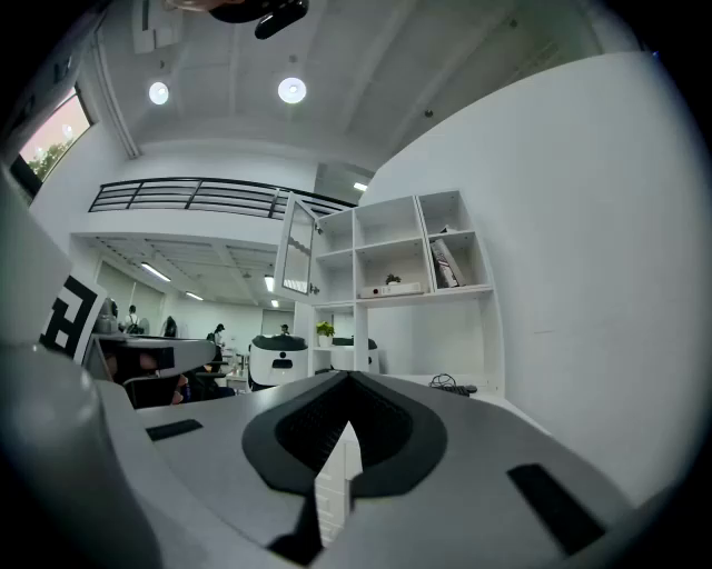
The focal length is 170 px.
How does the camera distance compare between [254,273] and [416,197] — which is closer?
[416,197]

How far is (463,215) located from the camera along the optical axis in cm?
85.2

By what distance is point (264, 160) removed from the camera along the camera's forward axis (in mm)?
2730

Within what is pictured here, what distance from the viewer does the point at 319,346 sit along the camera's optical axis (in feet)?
3.172

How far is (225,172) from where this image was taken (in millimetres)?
2323

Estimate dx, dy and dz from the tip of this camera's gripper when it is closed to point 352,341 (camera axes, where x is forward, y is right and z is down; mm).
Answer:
(1491, 6, 451)

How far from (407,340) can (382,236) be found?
97.0 cm

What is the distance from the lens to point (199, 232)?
184.9cm

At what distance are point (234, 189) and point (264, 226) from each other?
1.046 m

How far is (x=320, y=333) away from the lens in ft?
3.227

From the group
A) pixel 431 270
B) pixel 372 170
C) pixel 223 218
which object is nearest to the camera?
pixel 431 270

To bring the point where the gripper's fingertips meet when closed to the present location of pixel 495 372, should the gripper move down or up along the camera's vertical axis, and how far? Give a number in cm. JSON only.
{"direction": "down", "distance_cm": 34.9}

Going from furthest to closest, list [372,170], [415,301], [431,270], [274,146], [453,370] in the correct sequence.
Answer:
[372,170]
[274,146]
[453,370]
[415,301]
[431,270]

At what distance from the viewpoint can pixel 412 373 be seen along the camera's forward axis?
1374 millimetres

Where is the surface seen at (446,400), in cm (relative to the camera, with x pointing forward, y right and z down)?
(6.3, 4.3, 5.1)

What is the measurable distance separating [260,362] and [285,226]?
1.071 metres

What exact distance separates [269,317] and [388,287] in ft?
17.495

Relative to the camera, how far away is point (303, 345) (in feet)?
4.679

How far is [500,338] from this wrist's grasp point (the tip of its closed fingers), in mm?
850

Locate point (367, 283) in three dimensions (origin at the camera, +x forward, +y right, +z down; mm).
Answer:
(1150, 106, -42)

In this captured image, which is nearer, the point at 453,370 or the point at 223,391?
the point at 453,370

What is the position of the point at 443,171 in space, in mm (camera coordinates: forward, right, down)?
(1218, 816, -1062)

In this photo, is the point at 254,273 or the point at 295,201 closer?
the point at 295,201

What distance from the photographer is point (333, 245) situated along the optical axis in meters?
1.334

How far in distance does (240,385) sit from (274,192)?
3.071 m

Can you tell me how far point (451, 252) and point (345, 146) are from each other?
4113 mm

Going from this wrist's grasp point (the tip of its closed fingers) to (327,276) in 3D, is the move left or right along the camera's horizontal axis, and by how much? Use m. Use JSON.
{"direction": "left", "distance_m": 0.172}
